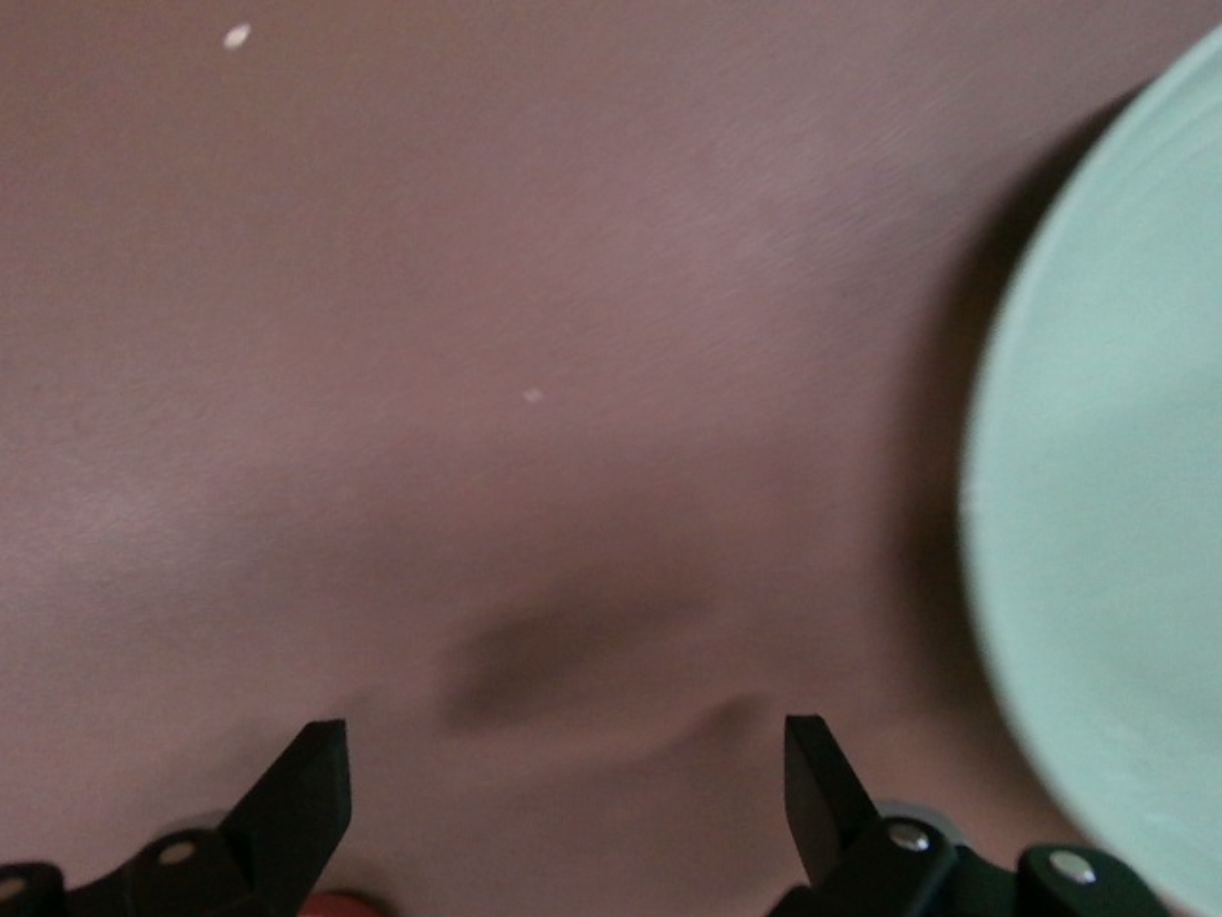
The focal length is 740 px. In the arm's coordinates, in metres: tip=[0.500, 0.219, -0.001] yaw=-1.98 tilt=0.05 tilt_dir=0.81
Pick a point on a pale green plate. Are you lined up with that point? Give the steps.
Pale green plate: pixel (1093, 476)
Spot straight below the gripper: (569, 716)
Gap right in the image ≈ 0.114 m
Gap up in the image ≈ 0.056 m
Image right, in the arm's axes = (cos(yaw), sin(yaw)) = (cos(-1.98), sin(-1.98)) = (-0.398, -0.917)
Image up, in the arm's axes = (-sin(yaw), cos(yaw)) = (0.917, -0.398)
Move = gap right × image right + gap up × image up = 0.114 × (-0.398, -0.917) + 0.056 × (0.917, -0.398) = (0.006, -0.127) m
Target = tip + move = (0.500, 0.219) + (0.006, -0.127) = (0.506, 0.092) m
Distance to move = √(0.006² + (-0.127)²) = 0.127 m
Lined up (within 0.02 m)? 0.127 ≥ 0.02, so no
